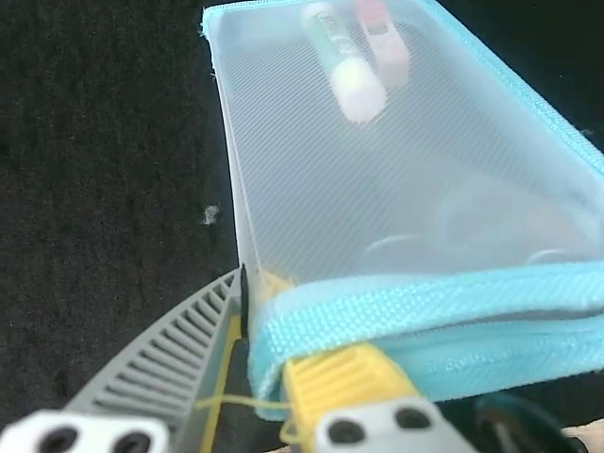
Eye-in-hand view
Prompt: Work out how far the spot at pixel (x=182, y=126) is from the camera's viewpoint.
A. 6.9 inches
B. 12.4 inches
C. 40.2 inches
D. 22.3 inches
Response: B

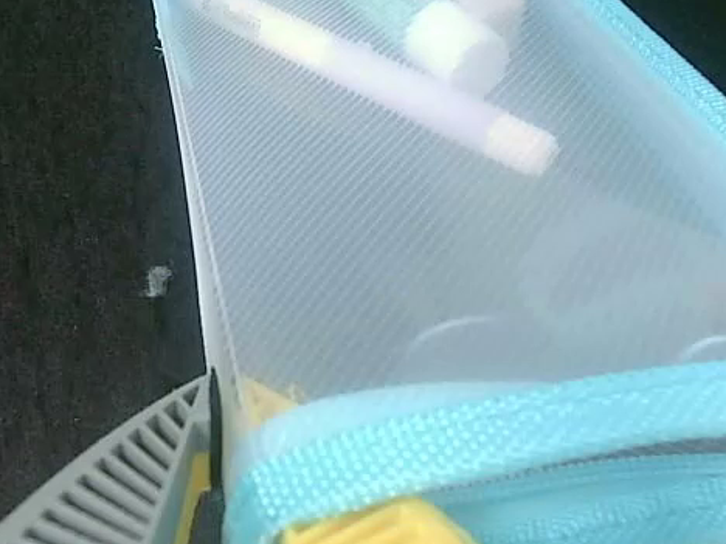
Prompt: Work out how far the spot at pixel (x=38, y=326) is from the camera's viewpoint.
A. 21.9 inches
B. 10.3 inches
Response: B

